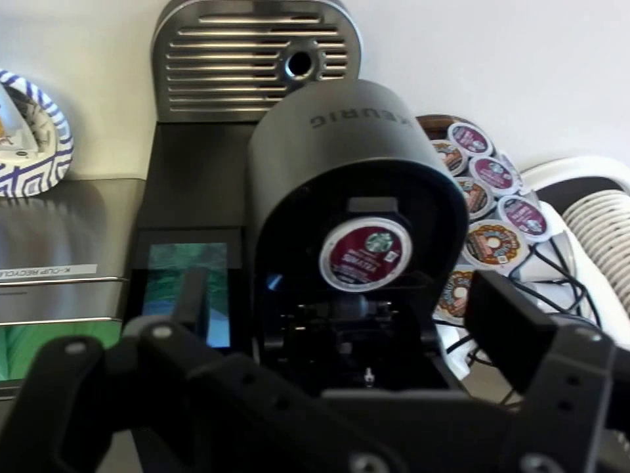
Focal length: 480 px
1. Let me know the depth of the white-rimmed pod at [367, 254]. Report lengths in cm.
~26.2 cm
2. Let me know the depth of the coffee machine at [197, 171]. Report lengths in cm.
~42.6 cm
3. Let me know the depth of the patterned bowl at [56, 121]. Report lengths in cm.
~48.5 cm
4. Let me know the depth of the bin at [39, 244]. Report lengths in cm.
~49.3 cm
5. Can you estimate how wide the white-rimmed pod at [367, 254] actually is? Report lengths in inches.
~2.0 in
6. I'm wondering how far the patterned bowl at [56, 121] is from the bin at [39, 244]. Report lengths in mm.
~125 mm
